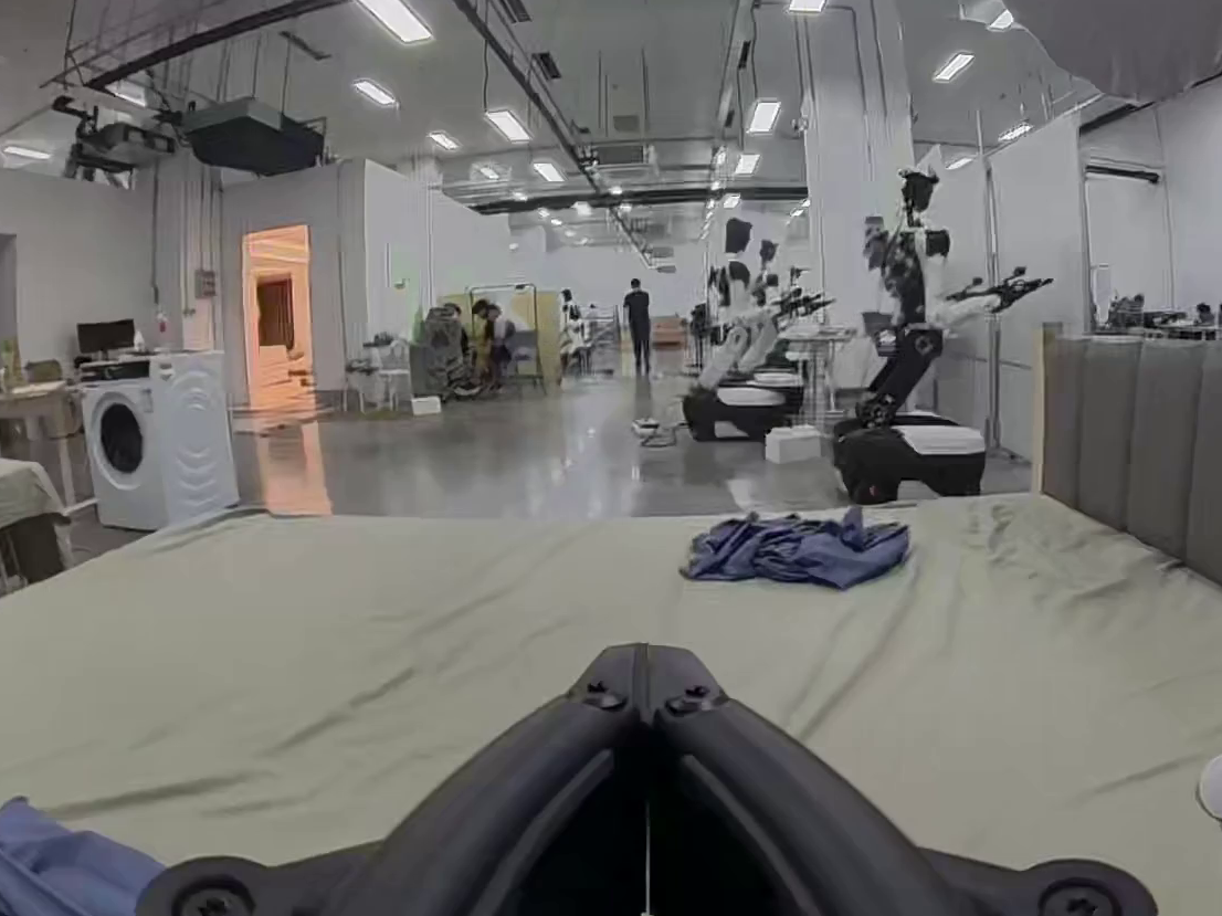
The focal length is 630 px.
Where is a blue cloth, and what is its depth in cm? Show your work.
Position in the image: (792, 549)
Edges: (691, 549), (908, 549)
Apparent span = 908 - 691 = 217 px
Physical span: about 34.8 cm
Depth = focal length * physical span / apparent span = 630 * 34.8 / 217 = 101.0 cm
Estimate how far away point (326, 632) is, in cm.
73.3
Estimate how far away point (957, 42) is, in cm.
673.4
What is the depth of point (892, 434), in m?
2.610
